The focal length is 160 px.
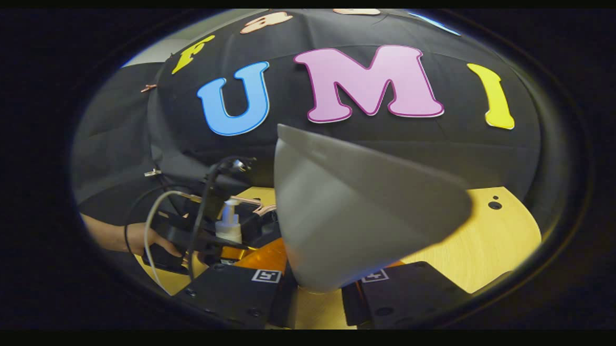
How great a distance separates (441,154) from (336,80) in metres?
0.40

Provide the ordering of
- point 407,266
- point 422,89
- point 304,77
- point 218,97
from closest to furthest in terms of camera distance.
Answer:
point 407,266
point 422,89
point 304,77
point 218,97

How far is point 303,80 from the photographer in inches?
14.92

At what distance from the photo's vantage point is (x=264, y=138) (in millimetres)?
524

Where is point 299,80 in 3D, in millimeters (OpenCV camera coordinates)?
(-29, -307, 382)

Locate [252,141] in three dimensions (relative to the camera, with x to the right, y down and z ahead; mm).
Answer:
(-203, -133, 547)

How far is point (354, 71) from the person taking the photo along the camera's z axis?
1.051 ft

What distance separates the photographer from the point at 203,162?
0.57 m

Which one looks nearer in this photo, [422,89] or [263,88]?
[422,89]

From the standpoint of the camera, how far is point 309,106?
419 millimetres

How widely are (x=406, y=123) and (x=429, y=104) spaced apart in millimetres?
111

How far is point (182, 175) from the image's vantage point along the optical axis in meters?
0.55

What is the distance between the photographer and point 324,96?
0.39 metres

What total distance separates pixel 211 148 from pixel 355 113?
558 mm

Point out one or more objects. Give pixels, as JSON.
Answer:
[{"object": "pale tube", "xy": [358, 211]}]

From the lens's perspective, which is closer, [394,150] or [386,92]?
[386,92]

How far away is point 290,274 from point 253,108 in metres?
0.53

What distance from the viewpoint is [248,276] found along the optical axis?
6.1 centimetres
